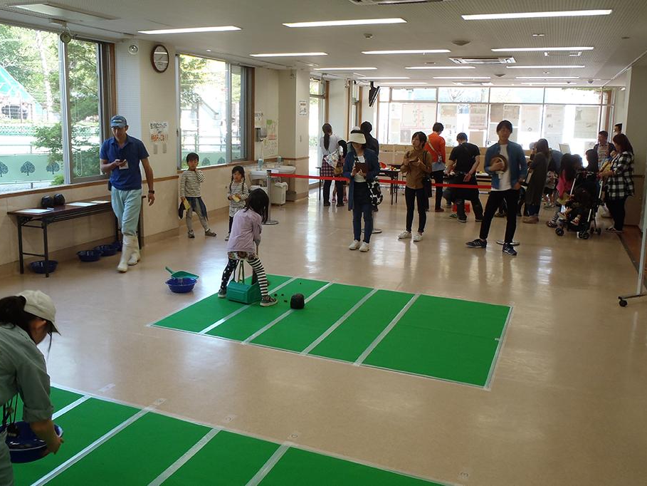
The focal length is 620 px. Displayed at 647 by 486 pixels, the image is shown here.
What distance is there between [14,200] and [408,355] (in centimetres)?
490

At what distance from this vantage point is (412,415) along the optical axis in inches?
154

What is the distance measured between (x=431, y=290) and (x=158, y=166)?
4610 millimetres

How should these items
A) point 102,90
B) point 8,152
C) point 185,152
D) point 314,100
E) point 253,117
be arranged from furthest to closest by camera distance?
point 314,100, point 253,117, point 185,152, point 102,90, point 8,152

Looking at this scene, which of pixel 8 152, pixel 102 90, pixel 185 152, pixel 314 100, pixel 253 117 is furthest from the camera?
pixel 314 100

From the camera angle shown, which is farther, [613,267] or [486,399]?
[613,267]

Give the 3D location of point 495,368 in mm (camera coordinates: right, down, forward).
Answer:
(1303, 945, 4708)

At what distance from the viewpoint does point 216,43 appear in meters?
9.14

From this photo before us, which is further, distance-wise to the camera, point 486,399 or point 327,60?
point 327,60

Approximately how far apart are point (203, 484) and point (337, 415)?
1.05 m

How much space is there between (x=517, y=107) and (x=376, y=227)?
10691 mm

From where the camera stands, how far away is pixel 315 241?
29.8ft

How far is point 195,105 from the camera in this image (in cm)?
1076

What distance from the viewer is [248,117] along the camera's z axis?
1250 centimetres

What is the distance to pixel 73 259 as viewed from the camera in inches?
308

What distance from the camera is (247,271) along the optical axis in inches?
292

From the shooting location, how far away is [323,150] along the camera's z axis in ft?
43.4

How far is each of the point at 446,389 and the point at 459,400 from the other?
0.55ft

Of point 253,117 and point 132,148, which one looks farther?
point 253,117

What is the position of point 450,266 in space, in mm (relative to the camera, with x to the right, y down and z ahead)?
(1591, 300, 7806)

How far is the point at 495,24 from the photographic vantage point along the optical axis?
7.11 meters

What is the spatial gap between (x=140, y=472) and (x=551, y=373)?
9.98 ft

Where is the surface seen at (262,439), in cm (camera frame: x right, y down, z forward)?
(-35, 113, 355)
